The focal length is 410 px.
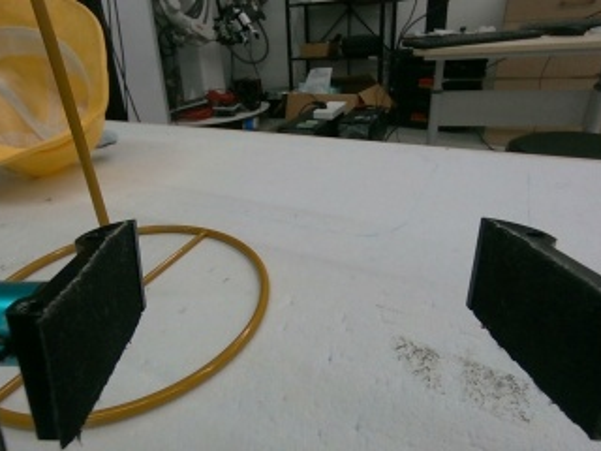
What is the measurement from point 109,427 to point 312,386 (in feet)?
0.26

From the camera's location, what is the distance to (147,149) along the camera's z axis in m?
0.47

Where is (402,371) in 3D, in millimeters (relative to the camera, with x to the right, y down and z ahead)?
(41, 60, 171)

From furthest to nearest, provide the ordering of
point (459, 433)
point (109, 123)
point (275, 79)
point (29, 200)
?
1. point (275, 79)
2. point (109, 123)
3. point (29, 200)
4. point (459, 433)

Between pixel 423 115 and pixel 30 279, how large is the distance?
2.63 m

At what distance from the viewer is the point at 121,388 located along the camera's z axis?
0.16 meters

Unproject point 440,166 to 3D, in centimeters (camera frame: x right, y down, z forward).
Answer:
(12.4, -5.3, 37.8)

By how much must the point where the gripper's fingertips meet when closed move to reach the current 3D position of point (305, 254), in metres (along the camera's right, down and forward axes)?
(0.004, 0.012, 0.140)

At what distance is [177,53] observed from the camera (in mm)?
2619

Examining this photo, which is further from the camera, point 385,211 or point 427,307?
point 385,211

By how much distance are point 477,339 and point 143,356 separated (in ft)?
0.49

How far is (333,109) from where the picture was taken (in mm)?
1797

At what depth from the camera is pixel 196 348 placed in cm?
18.3

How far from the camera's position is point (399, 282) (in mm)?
225

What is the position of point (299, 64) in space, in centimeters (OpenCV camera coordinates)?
(-1.2, -120.8, 307.7)

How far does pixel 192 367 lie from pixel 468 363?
4.55 inches

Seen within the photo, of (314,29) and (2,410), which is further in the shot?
(314,29)

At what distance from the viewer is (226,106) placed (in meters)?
2.63

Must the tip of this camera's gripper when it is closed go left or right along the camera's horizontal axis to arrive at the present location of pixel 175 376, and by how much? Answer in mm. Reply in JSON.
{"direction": "left", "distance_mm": 51}

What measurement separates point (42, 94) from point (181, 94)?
2.44 meters

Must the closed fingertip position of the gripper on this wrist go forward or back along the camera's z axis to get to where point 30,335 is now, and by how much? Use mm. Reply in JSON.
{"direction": "back", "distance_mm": 54}

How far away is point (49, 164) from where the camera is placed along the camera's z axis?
0.38 metres

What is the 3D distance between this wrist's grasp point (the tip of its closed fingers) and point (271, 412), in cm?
7.7

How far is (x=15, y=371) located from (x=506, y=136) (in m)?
2.73

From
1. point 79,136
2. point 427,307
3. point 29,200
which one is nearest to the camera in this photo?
point 79,136

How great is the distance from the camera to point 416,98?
2.58 meters

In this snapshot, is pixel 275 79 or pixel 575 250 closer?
pixel 575 250
